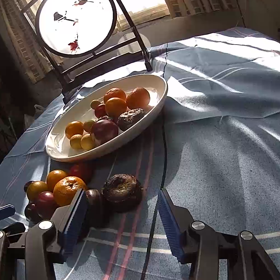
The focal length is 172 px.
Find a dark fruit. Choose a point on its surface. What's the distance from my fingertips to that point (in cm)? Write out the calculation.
Where the fingertips would meet: pixel (124, 196), depth ≈ 12.9 cm
Dark fruit: pixel (122, 192), depth ≈ 16.4 cm
Ahead = object depth − fingertip depth = 16.4 − 12.9 = 3.5 cm
Right of the fingertips ≈ -0.2 cm
Down from the fingertips ≈ 0.6 cm
Distance = √(ahead² + right² + down²) = √(3.5² + (-0.2)² + 0.6²) = 3.6 cm
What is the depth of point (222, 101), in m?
0.216
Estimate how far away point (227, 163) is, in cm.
14.7
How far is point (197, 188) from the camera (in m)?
0.145
